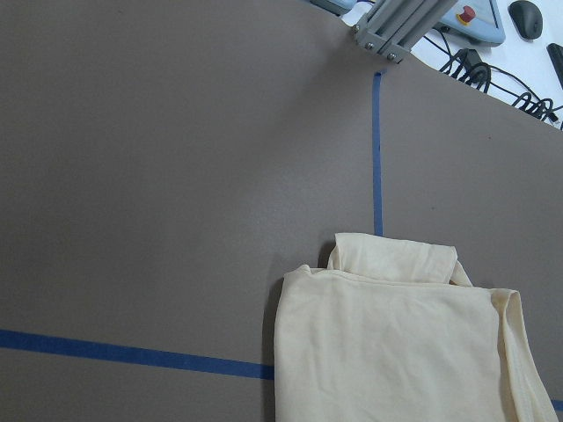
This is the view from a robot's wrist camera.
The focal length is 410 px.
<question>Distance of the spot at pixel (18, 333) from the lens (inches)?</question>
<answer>About 9.6in from the camera.</answer>
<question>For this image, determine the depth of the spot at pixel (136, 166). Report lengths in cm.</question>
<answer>Close to 31.5cm.</answer>
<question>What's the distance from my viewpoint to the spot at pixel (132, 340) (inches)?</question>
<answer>I'd say 10.6in.</answer>
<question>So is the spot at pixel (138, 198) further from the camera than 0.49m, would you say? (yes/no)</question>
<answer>No</answer>
